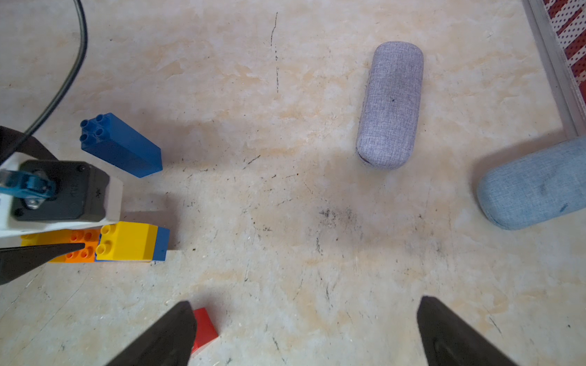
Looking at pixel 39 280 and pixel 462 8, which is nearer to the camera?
pixel 39 280

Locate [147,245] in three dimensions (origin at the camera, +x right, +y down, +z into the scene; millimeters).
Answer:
(-141, 57, 235)

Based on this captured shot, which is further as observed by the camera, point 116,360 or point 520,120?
point 520,120

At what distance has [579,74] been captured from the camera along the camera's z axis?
1.005 ft

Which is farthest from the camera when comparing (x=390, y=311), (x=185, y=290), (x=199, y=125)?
(x=199, y=125)

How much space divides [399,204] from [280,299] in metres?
0.163

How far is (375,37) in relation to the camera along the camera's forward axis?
1.133 feet

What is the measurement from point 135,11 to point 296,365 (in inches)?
22.63

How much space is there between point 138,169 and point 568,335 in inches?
18.91

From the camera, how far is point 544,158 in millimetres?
222

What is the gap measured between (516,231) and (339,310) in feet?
0.663

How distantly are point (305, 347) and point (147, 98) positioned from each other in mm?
378

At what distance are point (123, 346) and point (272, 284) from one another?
166 mm

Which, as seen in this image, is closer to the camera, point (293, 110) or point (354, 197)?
point (354, 197)

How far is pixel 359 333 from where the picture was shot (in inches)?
8.91

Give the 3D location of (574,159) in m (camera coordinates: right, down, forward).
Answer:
(0.278, -0.022, 0.217)

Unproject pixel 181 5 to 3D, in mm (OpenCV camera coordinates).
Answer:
(-196, -293, 428)

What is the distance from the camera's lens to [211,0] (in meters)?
0.422

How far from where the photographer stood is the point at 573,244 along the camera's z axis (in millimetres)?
223

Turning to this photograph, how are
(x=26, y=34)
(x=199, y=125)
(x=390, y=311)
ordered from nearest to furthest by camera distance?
1. (x=390, y=311)
2. (x=199, y=125)
3. (x=26, y=34)

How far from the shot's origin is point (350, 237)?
25.6cm

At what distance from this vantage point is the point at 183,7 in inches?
16.77

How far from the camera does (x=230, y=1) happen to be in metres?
0.414
